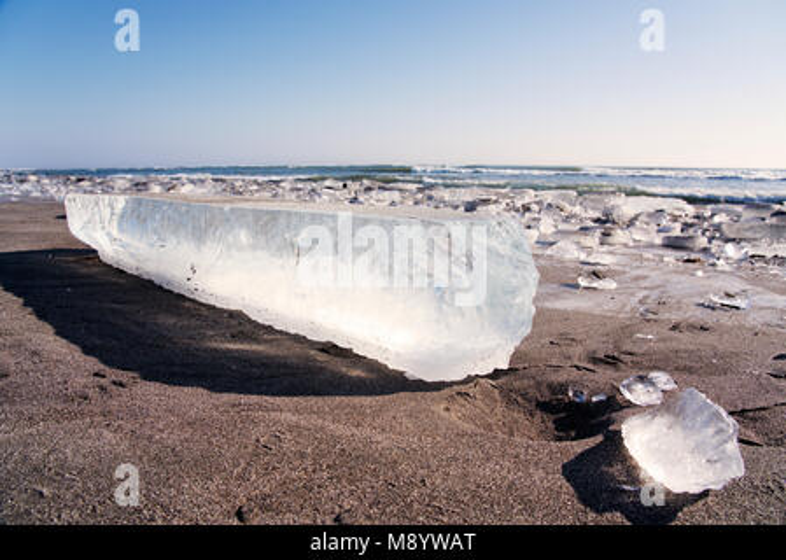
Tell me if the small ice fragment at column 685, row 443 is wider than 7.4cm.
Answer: Yes
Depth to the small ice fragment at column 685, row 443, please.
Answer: 65.9cm
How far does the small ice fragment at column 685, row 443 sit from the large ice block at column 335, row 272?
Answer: 53.2cm
